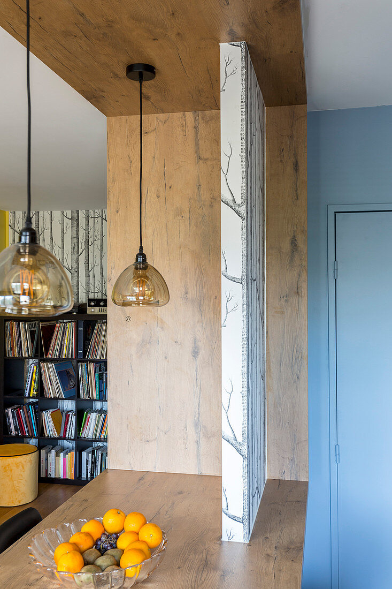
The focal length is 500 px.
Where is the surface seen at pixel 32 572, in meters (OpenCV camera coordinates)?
(-0.44, 0.75, 1.35)

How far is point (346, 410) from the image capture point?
250 centimetres

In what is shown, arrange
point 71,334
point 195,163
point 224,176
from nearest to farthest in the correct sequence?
point 224,176
point 195,163
point 71,334

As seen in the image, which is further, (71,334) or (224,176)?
(71,334)

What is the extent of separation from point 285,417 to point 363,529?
760 millimetres

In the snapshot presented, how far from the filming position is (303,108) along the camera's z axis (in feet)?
7.41

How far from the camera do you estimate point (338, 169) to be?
2.53m

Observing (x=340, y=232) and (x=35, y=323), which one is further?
(x=35, y=323)

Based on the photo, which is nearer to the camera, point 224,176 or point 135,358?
point 224,176

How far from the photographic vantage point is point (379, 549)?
96.0 inches

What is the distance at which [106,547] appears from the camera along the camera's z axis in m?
1.28

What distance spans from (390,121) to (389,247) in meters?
0.62

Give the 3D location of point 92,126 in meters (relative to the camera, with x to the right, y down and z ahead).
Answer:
(-0.57, -0.93, 2.76)

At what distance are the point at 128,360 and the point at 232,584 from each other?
3.75ft

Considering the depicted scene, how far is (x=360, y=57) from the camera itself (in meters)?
2.02

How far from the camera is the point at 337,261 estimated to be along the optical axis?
253cm

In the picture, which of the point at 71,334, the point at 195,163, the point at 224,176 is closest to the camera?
the point at 224,176

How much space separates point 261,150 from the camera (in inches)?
81.9

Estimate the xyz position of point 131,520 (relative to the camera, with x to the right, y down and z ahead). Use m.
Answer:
(-0.17, 0.61, 1.34)

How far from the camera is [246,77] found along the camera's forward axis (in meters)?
1.57

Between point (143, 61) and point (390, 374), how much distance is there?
5.96ft

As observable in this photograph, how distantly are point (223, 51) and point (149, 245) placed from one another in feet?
3.04

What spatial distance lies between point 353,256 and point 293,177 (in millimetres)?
552
